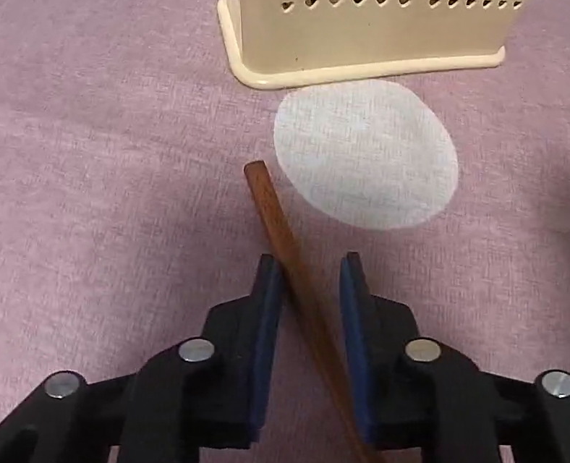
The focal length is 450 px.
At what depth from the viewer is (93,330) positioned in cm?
12.2

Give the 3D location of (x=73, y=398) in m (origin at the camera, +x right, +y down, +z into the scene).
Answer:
(-0.037, 0.031, 0.069)

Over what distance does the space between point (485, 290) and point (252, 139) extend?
0.314 feet

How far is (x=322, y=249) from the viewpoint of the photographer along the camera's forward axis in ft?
0.455

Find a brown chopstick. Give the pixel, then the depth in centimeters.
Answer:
[310,306], 12.9 centimeters

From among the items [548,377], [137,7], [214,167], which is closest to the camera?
[548,377]

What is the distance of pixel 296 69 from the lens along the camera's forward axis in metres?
0.161

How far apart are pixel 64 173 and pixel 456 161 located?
14.3 cm

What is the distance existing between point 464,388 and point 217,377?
44mm

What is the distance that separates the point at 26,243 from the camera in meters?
0.129

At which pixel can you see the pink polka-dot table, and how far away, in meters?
(21, 132), 0.145 meters

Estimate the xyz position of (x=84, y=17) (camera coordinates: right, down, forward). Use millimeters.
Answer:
(-95, -94, 172)

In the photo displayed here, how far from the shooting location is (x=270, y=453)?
0.113m

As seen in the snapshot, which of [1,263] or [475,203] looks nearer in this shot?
[1,263]

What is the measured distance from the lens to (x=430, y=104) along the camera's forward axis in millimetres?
168

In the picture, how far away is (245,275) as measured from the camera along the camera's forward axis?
133 mm

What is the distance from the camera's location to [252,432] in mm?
72

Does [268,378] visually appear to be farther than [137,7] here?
No

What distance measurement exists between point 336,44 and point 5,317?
0.150 metres
